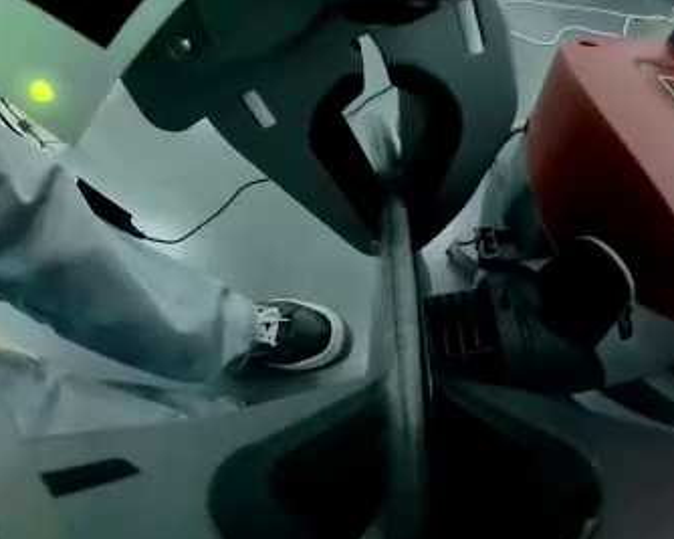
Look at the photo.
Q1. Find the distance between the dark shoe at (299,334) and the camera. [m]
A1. Roughly 0.473 m.

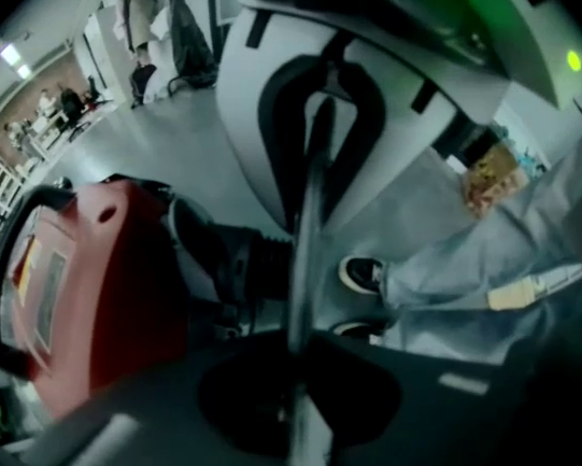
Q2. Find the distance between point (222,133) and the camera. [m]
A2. Roughly 0.890 m.

